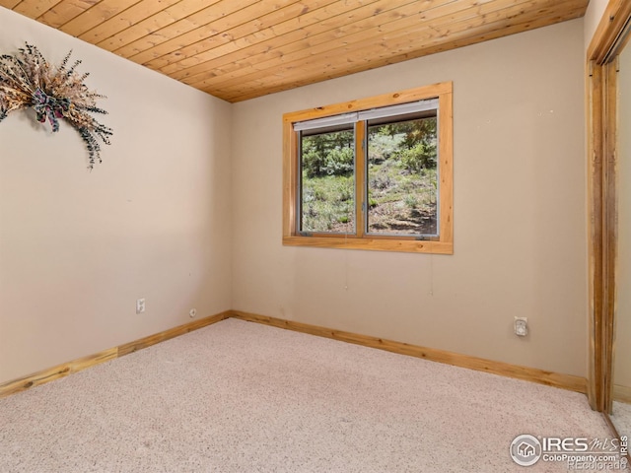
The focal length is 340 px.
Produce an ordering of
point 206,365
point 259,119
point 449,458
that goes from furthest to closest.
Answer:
point 259,119
point 206,365
point 449,458

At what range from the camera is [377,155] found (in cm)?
303

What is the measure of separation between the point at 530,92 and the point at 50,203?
3307 mm

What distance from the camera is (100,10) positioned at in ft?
6.88

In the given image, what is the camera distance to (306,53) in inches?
104

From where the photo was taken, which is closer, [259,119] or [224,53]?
[224,53]

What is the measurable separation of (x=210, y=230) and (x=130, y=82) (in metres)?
1.47

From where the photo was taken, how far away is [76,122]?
240 cm

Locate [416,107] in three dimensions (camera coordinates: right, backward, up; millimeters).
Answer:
(807, -2750, 1028)

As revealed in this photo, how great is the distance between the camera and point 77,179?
2.44m

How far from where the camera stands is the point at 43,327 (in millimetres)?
2293

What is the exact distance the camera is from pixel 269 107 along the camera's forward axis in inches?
139

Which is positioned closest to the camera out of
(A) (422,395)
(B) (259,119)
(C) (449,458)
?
(C) (449,458)

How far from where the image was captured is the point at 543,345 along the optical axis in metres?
2.31

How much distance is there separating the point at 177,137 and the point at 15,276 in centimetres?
167

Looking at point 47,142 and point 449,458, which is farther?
point 47,142

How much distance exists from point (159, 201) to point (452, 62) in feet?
8.64

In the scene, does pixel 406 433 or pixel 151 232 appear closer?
pixel 406 433

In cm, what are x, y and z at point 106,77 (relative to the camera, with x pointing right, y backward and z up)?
(-158, -261, 121)

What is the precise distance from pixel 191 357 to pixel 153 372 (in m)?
0.33

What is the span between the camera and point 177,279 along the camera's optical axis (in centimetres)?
322

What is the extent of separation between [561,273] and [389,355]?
135 centimetres

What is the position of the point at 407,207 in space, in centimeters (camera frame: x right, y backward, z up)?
(78, -290, 25)
